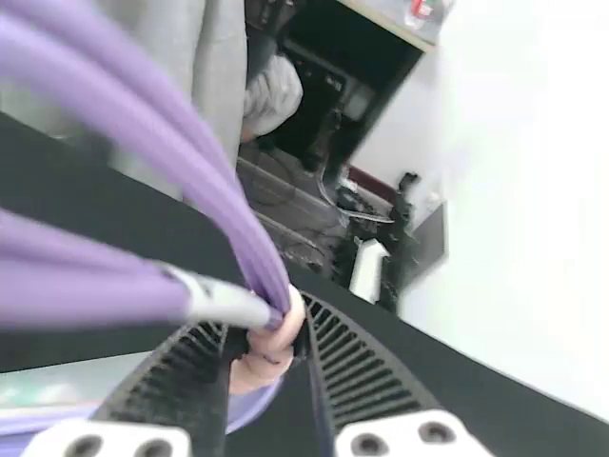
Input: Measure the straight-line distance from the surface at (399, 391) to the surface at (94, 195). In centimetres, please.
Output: 40.6 cm
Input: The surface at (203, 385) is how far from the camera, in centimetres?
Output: 8.9 cm
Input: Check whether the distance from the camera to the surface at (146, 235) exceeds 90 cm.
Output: No
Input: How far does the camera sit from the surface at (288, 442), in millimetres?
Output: 357 mm
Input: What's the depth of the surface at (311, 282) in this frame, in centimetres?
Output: 46.1 cm
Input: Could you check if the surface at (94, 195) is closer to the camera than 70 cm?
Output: Yes
